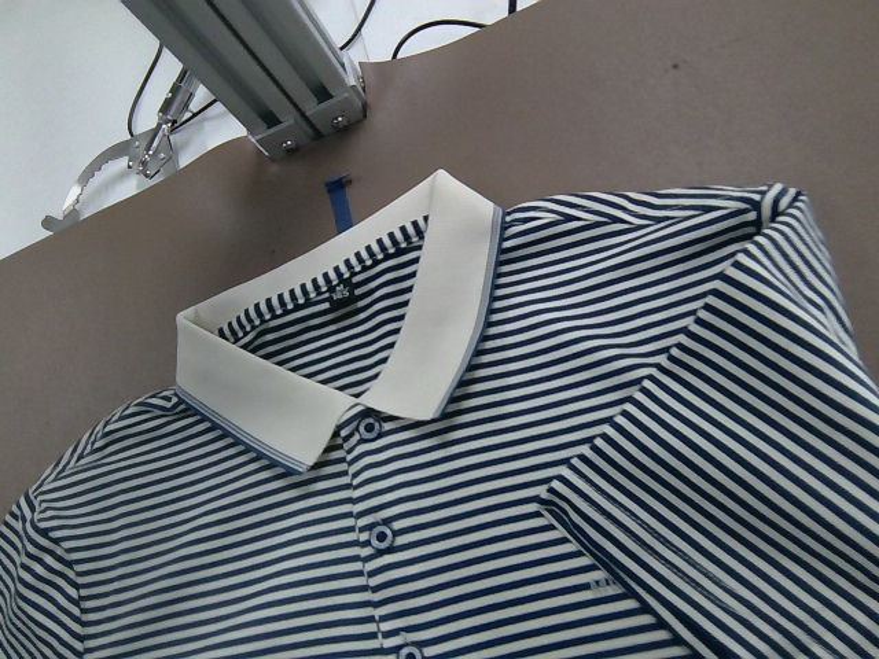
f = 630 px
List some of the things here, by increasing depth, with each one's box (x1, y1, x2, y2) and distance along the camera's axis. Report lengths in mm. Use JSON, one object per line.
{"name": "striped polo shirt", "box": [0, 172, 879, 659], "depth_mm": 289}
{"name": "aluminum profile post", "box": [122, 0, 367, 158], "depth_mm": 316}
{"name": "blue tape strip", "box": [324, 174, 353, 233], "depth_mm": 358}
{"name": "metal clamp", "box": [41, 67, 199, 232], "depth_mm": 546}

